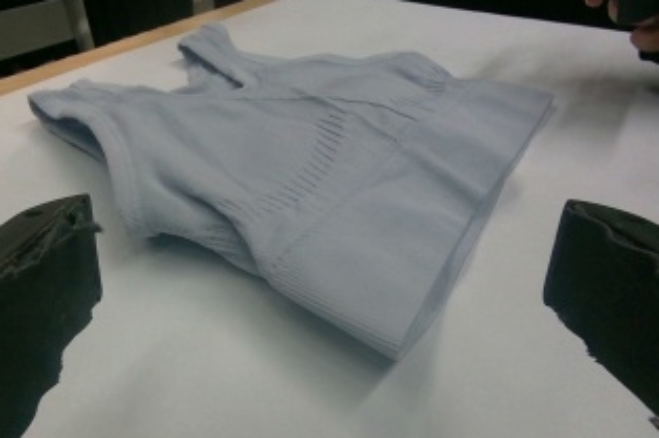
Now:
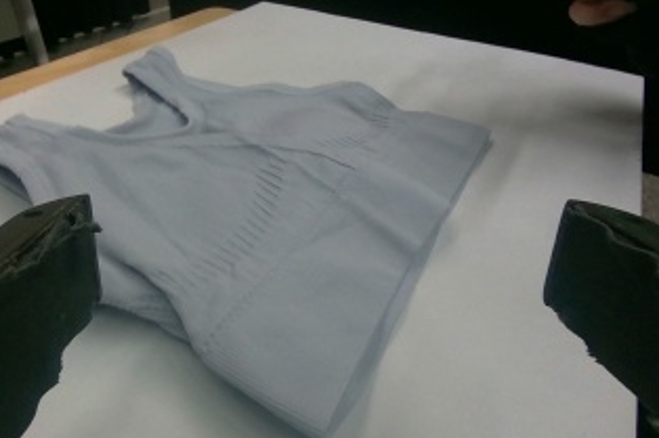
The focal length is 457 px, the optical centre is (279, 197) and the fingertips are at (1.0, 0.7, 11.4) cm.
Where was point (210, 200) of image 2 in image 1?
[271, 145]
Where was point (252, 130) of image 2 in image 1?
[307, 93]
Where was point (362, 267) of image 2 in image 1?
[426, 211]
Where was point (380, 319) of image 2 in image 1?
[447, 260]
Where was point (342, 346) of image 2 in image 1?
[410, 277]
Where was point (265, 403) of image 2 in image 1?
[336, 319]
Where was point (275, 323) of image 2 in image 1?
[343, 251]
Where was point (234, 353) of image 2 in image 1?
[303, 274]
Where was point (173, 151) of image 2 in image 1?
[233, 103]
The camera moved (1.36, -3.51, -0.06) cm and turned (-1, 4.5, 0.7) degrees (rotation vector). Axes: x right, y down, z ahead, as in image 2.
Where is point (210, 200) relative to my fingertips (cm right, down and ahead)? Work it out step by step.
Same point in image 1: (271, 145)
Lens distortion: small
With the camera's turn undone = (271, 145) rotated by (1, -4.5, -0.7) degrees = (234, 137)
Parallax in y = 137 − 200 = -63 px
Pixels from centre = 137 − 197 = -60 px
Depth = (focal length × move down − pixels from centre × move ahead) / parallax = (457 × (-3.51) − (-60) × (-0.06)) / (-63) = (-1604.07 − 3.6) / (-63) = -1607.67 / (-63) = 25.5 cm
Right of the camera = (x − centre x) × depth / focal length = (210 − 279) × 25.5 / 457 = -3.9 cm
Down from the camera = (y − centre y) × depth / focal length = (200 − 197) × 25.5 / 457 = 0.2 cm
Offset = (right, down, depth) − fingertips = (-3.9, 0.2, 25.5) − (1.0, 0.7, 11.4) = (-4.9, -0.5, 14.1) cm
If I closed now, would that point be between the fingertips? no
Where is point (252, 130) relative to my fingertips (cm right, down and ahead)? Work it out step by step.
Same point in image 1: (307, 93)
Lens distortion: small
With the camera's turn undone = (307, 93) rotated by (1, -4.5, -0.7) degrees = (270, 85)
Parallax in y = 85 − 130 = -45 px
Pixels from centre = 85 − 197 = -112 px
Depth = (focal length × move down − pixels from centre × move ahead) / parallax = (457 × (-3.51) − (-112) × (-0.06)) / (-45) = (-1604.07 − 6.72) / (-45) = -1610.79 / (-45) = 35.8 cm
Right of the camera = (x − centre x) × depth / focal length = (252 − 279) × 35.8 / 457 = -2.1 cm
Down from the camera = (y − centre y) × depth / focal length = (130 − 197) × 35.8 / 457 = -5.2 cm
Offset = (right, down, depth) − fingertips = (-2.1, -5.2, 35.8) − (1.0, 0.7, 11.4) = (-3.1, -5.9, 24.4) cm
If I closed now, would that point be between the fingertips? no
